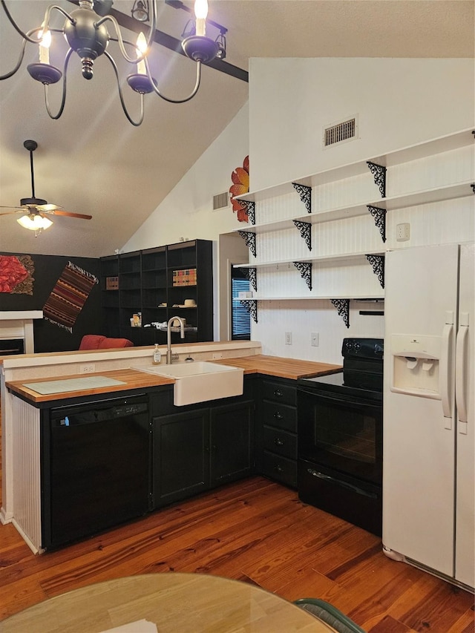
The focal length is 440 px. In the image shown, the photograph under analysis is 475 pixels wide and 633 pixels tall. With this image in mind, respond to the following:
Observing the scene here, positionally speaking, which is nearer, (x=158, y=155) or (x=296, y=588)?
(x=296, y=588)

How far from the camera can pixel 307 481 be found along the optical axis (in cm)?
292

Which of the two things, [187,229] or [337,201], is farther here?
[187,229]

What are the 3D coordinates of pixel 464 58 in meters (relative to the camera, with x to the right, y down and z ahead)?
(1.34, -1.52, 2.59)

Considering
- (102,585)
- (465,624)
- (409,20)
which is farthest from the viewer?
(409,20)

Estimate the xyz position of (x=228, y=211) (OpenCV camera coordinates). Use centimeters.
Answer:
(-11, -132, 549)

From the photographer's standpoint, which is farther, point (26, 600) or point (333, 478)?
point (333, 478)

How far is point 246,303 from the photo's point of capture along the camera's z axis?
14.2ft

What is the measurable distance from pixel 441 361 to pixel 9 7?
13.4ft

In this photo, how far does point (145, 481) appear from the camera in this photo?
8.98ft

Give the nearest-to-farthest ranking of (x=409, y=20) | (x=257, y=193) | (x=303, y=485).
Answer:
(x=409, y=20) < (x=303, y=485) < (x=257, y=193)

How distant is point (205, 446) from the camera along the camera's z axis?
301cm

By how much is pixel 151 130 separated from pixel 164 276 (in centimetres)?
215

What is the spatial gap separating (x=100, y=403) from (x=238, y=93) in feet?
13.2

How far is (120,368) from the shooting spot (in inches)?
127

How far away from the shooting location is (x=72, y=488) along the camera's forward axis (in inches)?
95.7

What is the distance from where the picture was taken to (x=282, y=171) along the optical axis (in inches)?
150

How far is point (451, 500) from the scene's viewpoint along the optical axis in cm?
210

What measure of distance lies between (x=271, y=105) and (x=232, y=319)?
2.77 m

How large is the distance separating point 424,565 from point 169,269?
15.7 ft

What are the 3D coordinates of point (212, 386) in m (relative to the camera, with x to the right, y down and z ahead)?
(-0.17, 0.47, 2.95)

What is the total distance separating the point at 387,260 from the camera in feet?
7.65

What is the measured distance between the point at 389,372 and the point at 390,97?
194 cm
